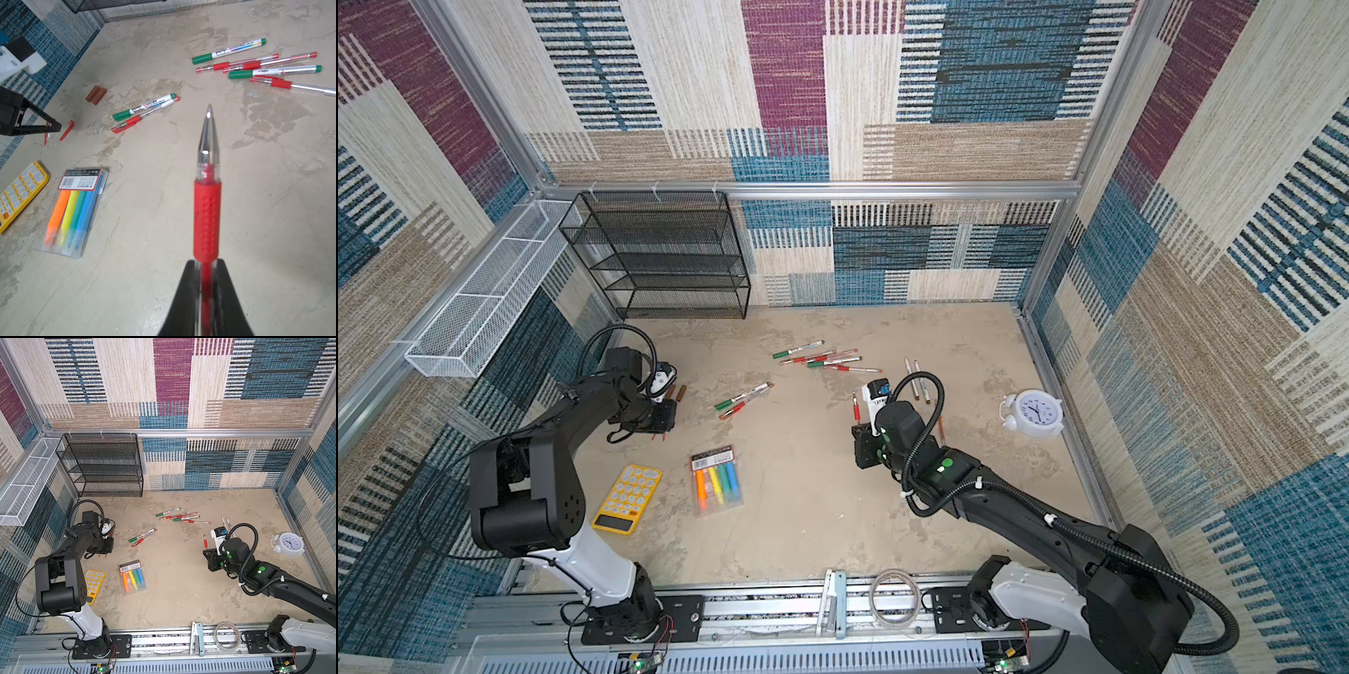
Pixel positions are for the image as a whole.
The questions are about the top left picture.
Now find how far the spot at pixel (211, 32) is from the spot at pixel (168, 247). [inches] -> 16.3
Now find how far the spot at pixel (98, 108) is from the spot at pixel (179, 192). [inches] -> 12.1
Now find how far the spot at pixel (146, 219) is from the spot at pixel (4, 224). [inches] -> 12.1
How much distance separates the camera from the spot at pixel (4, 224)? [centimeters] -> 43.3
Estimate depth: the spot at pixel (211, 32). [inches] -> 15.8
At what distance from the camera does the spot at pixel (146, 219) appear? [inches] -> 11.7
